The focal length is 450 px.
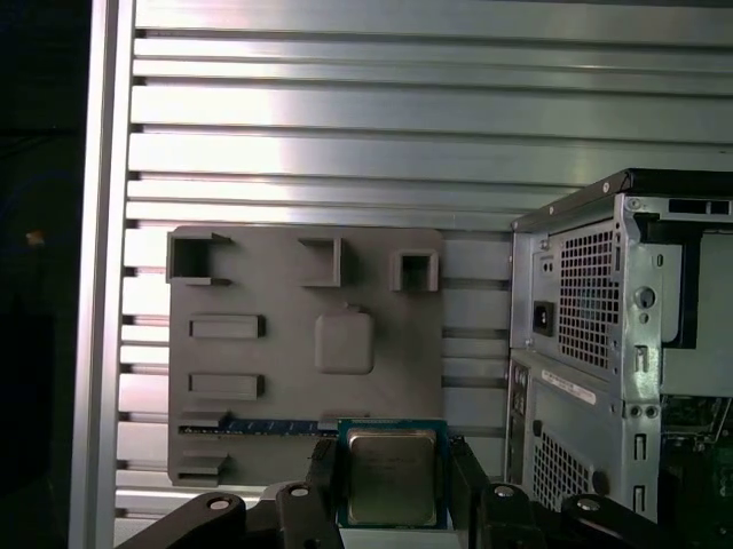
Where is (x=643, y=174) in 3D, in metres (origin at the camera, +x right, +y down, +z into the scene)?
(0.120, -0.046, 0.195)

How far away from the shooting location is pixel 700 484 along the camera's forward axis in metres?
0.345

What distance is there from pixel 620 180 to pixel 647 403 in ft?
0.325

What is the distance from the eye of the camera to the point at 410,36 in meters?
0.372

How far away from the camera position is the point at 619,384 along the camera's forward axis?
198mm

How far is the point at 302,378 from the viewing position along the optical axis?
14.24 inches

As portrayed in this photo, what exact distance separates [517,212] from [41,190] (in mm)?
1354

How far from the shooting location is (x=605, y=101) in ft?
1.209

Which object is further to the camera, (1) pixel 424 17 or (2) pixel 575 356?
(1) pixel 424 17

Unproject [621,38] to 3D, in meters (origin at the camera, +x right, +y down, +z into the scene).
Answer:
(0.209, -0.199, 0.368)

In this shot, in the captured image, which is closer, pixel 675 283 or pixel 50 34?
pixel 675 283

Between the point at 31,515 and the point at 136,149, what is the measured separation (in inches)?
52.65

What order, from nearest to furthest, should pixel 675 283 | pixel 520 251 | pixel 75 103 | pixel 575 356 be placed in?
pixel 675 283 → pixel 575 356 → pixel 520 251 → pixel 75 103

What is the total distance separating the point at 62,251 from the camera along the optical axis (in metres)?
1.233

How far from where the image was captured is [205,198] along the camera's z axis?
37.3 cm

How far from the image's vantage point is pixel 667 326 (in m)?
0.197

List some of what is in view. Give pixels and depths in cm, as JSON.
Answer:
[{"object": "grey fixture plate", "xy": [275, 379], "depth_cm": 36.2}, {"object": "cpu", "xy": [392, 475], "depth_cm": 15.0}]

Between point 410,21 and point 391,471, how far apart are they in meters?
0.356
